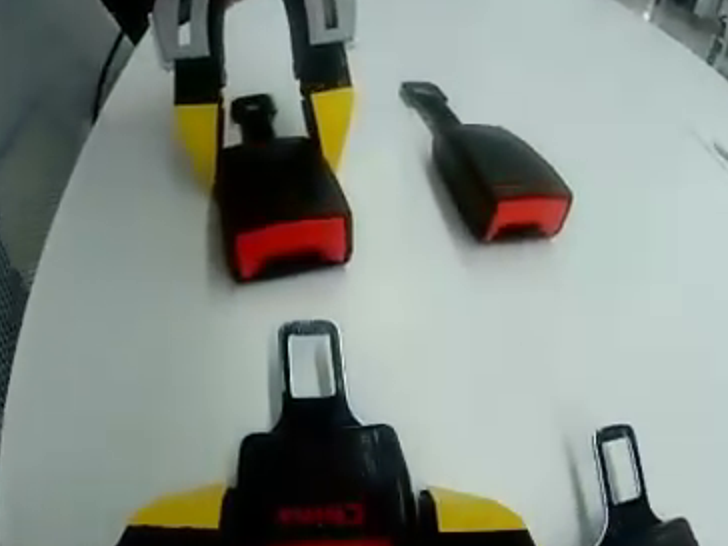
Question: Depth estimate for the surface at (595, 11), please. (in m)
Answer: about 0.611 meters

Question: Please tell me whether the surface at (183, 467) or the surface at (667, 415) is farther from the camera.
Answer: the surface at (667, 415)

Question: More than 0.067 meters between the camera and the surface at (621, 527)?
Answer: yes

Question: Which one's nearer, the surface at (481, 273) or the surface at (509, 459)?
Answer: the surface at (509, 459)

Question: does the surface at (381, 267) sit further than 0.1 meters away from the lens
Answer: yes

Question: Length of the straight line joining the surface at (509, 459) and the surface at (621, 527)? (in m)
Answer: about 0.052 meters

Question: Can you estimate how far the surface at (183, 467) is from the surface at (595, 11)? (in m)
Answer: about 0.915 meters

